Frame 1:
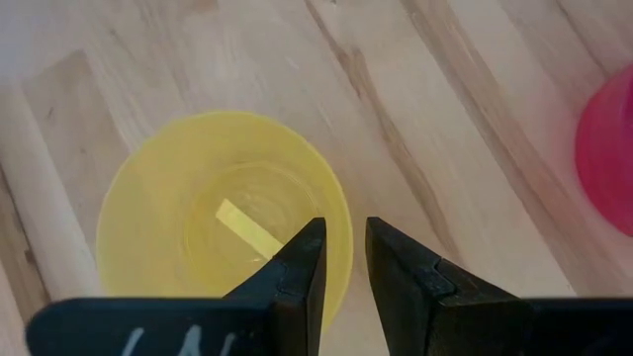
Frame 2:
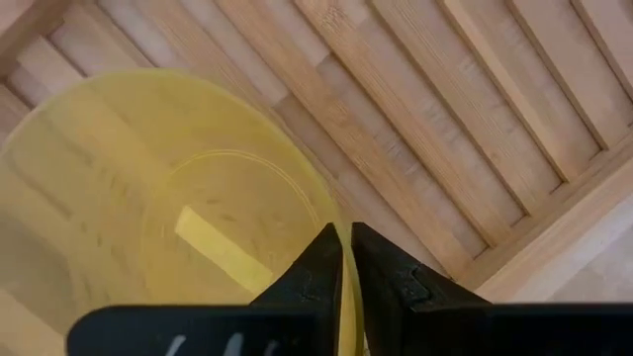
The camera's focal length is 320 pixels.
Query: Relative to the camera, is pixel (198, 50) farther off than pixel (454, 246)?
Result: No.
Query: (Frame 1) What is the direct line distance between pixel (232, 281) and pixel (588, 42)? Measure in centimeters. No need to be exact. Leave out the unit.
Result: 24
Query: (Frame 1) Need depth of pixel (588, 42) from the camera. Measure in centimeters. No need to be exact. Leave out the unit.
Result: 18
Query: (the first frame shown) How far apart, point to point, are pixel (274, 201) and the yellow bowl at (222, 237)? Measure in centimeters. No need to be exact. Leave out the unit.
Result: 4
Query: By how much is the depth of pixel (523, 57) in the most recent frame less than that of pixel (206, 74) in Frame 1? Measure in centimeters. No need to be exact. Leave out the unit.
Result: 4
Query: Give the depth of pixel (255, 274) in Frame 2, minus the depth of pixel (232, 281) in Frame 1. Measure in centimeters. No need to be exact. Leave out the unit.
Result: -3
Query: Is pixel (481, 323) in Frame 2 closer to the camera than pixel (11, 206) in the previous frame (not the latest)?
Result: Yes.
